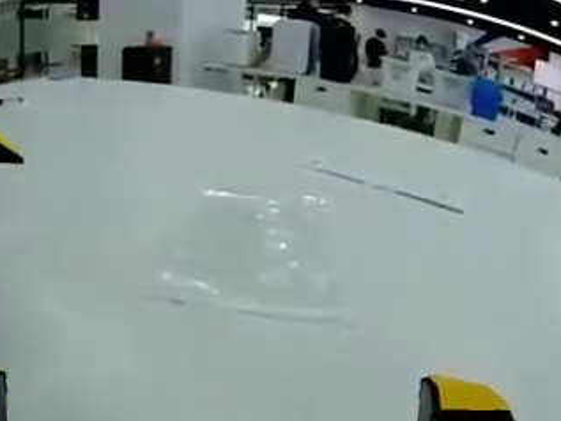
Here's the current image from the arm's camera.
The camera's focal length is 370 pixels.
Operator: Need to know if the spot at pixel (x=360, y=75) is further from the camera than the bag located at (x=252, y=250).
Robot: yes
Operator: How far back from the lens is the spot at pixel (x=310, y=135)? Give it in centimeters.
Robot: approx. 88.3 cm
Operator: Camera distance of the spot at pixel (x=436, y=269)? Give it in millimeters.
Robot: approx. 392 mm
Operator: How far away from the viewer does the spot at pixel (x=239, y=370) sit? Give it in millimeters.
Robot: approx. 234 mm
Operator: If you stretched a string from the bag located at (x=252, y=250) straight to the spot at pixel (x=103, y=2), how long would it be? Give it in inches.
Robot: approx. 125.0 in
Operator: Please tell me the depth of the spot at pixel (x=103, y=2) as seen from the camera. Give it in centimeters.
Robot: approx. 256.2 cm
